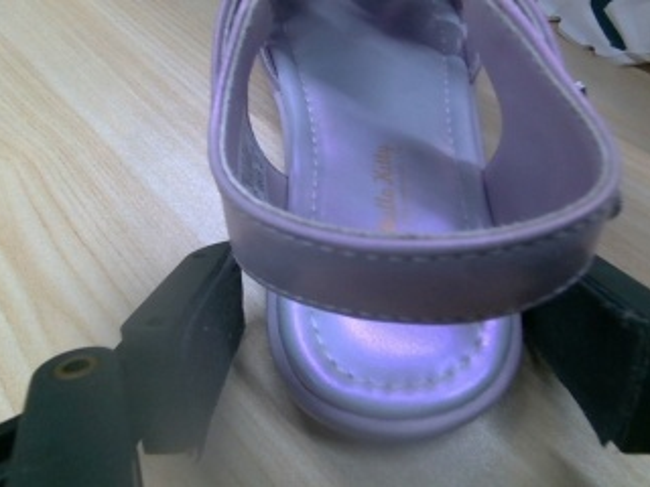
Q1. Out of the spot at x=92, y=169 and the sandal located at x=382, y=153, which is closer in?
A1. the sandal located at x=382, y=153

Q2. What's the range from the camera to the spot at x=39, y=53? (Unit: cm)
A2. 16.5 cm

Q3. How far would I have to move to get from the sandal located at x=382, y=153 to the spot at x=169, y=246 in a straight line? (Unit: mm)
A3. 61 mm

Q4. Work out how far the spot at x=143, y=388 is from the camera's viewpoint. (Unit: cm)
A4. 6.5 cm

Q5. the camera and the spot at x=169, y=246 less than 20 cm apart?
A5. yes

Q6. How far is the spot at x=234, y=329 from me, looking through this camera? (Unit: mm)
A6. 88 mm

